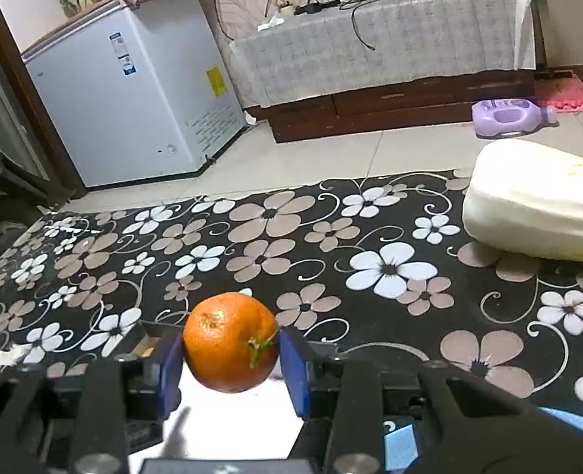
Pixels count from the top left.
Give the depth of the pale cabbage near (572, 211) relative to the camera. (Unit: metres) Round it.
Answer:
Its depth is about 0.3 metres.
Would the spot at (227, 431) be more than 0.1 metres from the camera in this shot?
Answer:
yes
Would you say the spot at (234, 109) is behind the bright orange mandarin near (231, 341), depth-wise, from the camera's view?
Answer:
yes
From this vantage point, how far off is the spot at (264, 16)? (Unit: metres) Round it.
Answer:
About 2.0 metres from the camera.
Need depth of the spot at (69, 52) from the camera. (Unit: metres) Round it.
Answer:
Looks like 1.7 metres.
